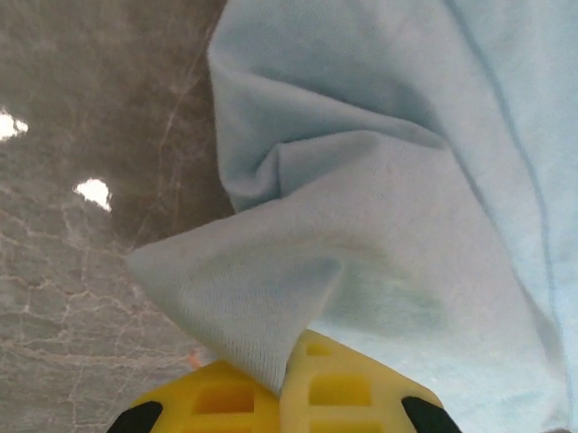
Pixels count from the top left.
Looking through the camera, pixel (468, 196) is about 11.1 cm away.
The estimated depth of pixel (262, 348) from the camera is 7.0 cm.
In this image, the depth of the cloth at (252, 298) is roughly 7.6 cm.
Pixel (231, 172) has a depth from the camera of 9.4 cm.
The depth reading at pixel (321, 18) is 8.9 cm.
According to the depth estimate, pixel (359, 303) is 10.2 cm from the camera.
